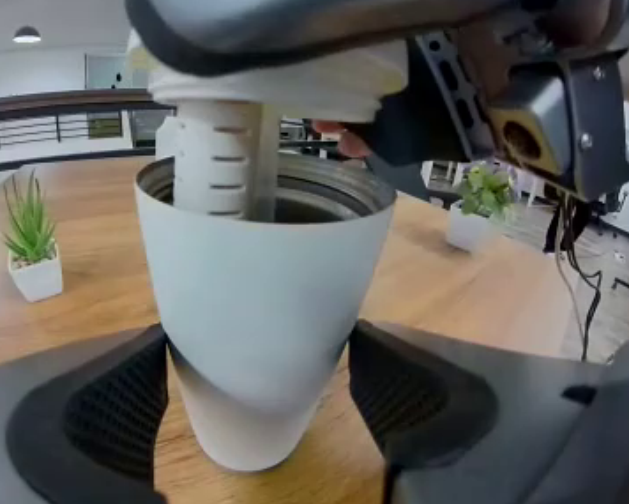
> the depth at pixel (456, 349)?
0.071 m from the camera.
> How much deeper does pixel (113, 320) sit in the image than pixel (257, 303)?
The gap is 0.147 m.
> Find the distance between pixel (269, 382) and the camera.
I'd estimate 0.076 m.
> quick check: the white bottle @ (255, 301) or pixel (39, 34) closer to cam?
Looks like the white bottle @ (255, 301).
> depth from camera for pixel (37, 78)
That's 2.508 m.
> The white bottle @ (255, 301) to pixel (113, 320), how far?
0.232 m or so.
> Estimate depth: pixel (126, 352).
Its depth is about 0.061 m.
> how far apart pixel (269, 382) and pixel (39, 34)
6.318 m
